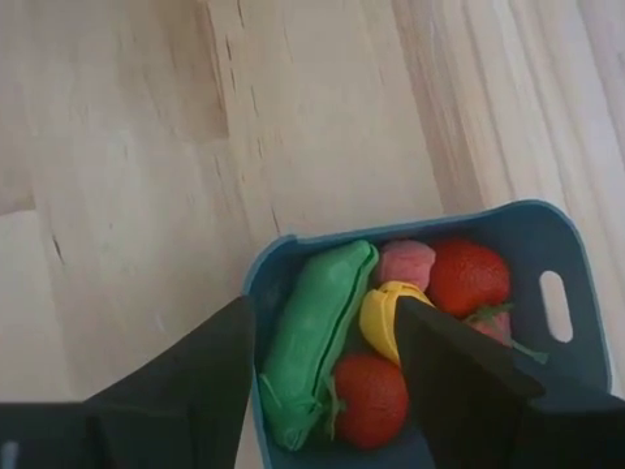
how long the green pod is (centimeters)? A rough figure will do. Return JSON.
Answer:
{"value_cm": 8}
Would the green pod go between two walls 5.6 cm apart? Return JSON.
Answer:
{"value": true}
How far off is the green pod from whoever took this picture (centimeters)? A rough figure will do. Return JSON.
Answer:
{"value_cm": 18}
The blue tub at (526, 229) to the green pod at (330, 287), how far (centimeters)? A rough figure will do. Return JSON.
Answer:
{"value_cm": 10}
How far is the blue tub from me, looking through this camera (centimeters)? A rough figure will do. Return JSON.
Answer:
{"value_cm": 19}
